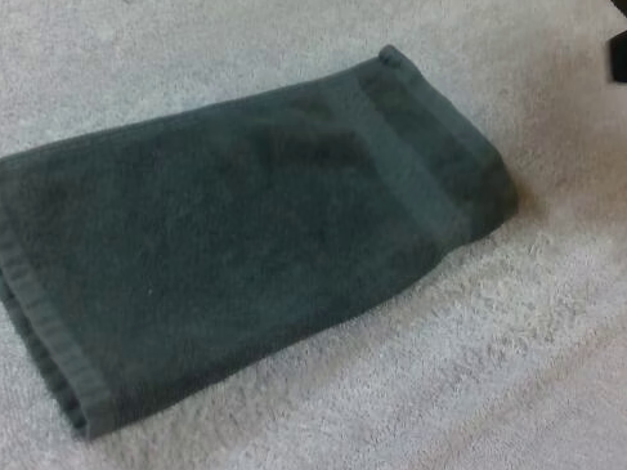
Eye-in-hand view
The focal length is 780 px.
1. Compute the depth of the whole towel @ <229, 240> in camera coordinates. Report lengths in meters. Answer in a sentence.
The camera is 0.393 metres from the whole towel @ <229, 240>.
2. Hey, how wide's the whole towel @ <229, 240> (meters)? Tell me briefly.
About 0.136 metres.
